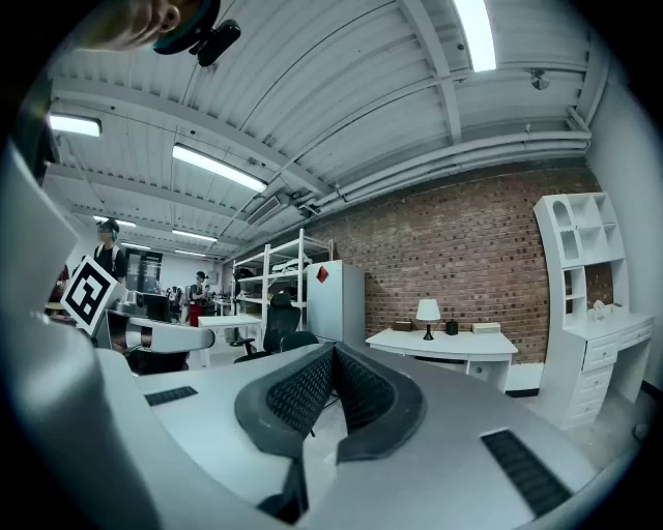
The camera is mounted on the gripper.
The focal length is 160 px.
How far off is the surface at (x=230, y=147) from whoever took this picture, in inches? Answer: 59.4 inches
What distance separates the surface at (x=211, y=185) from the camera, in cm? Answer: 218.5 centimeters
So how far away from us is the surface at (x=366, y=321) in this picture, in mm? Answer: 2023 millimeters
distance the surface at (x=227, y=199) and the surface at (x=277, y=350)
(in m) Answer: 2.958 meters
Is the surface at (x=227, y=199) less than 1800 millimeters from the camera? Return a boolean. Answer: False
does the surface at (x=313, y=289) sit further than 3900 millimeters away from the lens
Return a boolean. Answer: False
